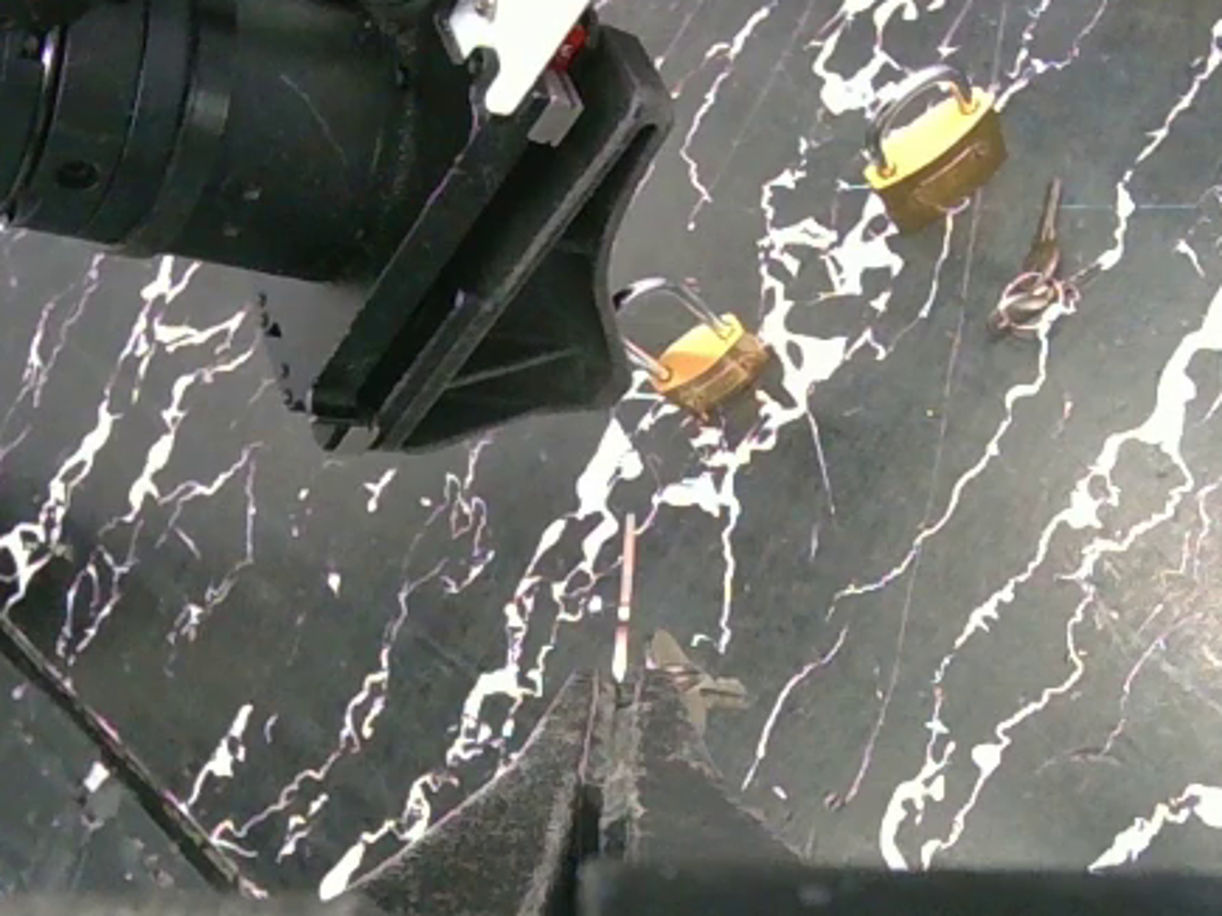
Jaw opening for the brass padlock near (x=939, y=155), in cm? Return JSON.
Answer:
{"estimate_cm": 4}
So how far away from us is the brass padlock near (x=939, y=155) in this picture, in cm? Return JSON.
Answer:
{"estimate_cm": 32}
